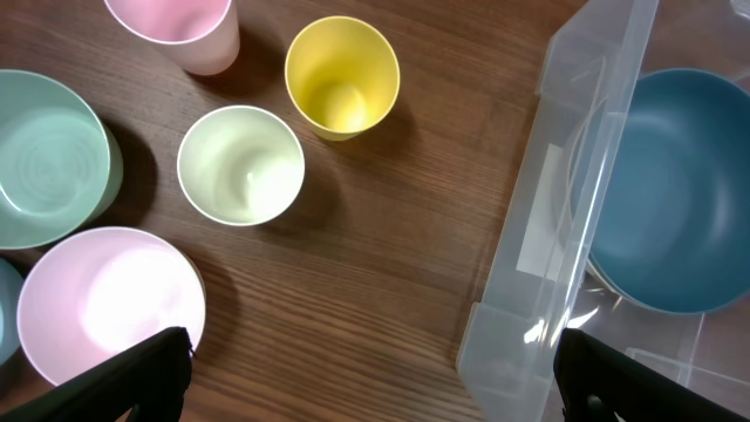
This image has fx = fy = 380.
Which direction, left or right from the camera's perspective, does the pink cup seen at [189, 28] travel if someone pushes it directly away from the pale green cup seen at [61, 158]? right
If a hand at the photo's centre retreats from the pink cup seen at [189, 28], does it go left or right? right
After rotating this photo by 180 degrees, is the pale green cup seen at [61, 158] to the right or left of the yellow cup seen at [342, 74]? right
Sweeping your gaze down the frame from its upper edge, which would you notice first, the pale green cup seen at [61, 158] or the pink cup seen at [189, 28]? the pink cup
